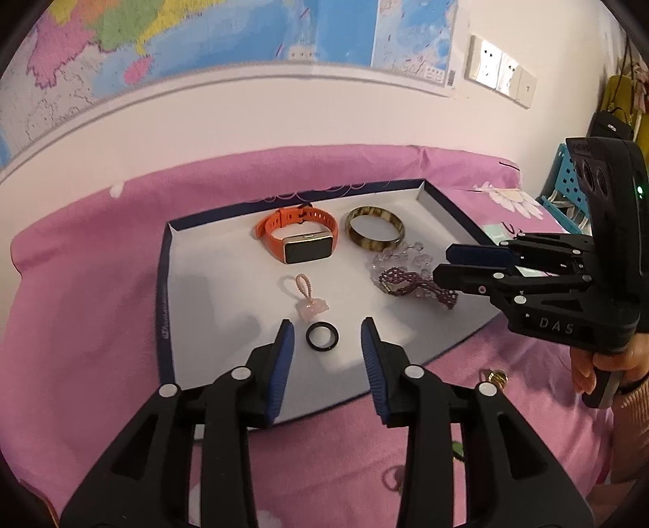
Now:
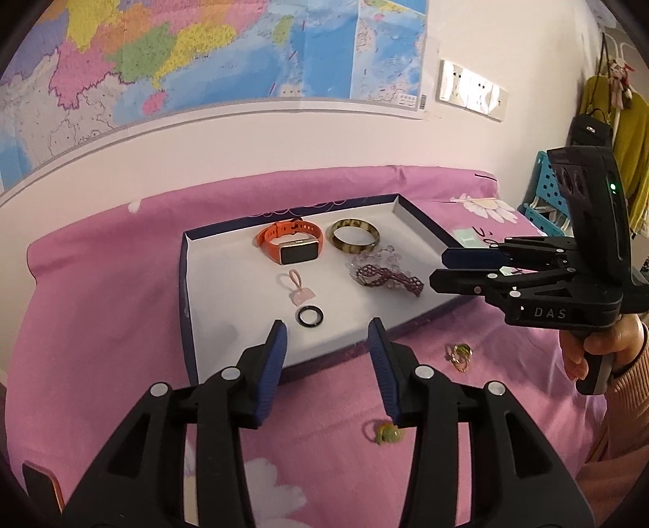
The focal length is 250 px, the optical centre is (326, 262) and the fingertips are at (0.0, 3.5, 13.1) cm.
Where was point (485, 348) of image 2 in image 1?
[518, 373]
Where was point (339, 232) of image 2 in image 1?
[357, 223]
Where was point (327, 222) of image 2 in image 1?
[343, 210]
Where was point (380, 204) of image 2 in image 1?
[404, 190]
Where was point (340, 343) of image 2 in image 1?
[359, 374]
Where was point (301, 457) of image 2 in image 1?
[309, 510]
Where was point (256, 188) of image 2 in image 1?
[256, 167]
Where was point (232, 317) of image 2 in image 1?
[223, 333]
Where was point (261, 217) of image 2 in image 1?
[261, 202]
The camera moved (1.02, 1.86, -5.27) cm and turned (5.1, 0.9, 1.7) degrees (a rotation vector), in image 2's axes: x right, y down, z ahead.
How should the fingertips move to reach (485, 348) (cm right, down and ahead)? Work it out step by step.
Match in image 1: (518, 373)
Lens distortion: too large to triangulate
Depth by eye ≈ 19.8 cm
Right of the camera ≈ 15.5 cm
Down from the camera ≈ 8.4 cm
Offset = (right, down, depth) - fingertips = (15.5, 8.4, 19.8) - (0.0, 3.5, 13.1) = (15.5, 4.9, 6.7) cm
Would the fingertips close on that exact spot? no
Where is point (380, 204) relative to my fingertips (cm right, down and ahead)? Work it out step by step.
Match in image 1: (404, 190)
Lens distortion: too large to triangulate
Depth by eye ≈ 35.0 cm
Right of the camera ≈ 7.8 cm
Down from the camera ≈ -8.4 cm
Offset = (right, down, depth) - fingertips = (7.8, -8.4, 35.0) - (0.0, 3.5, 13.1) = (7.8, -11.9, 21.9) cm
Would the fingertips close on that exact spot? no
